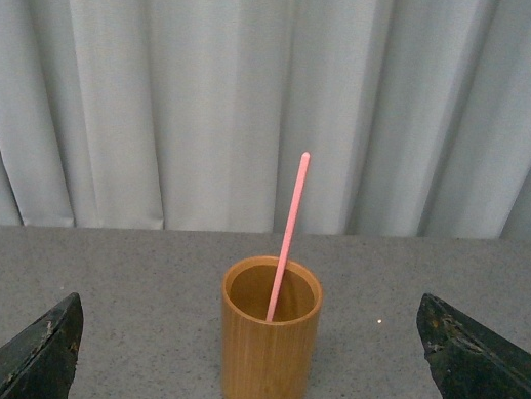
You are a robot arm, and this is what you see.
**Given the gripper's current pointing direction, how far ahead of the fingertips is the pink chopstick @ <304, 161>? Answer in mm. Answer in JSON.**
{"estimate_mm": 246}

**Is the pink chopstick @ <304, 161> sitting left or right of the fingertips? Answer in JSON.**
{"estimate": "right"}

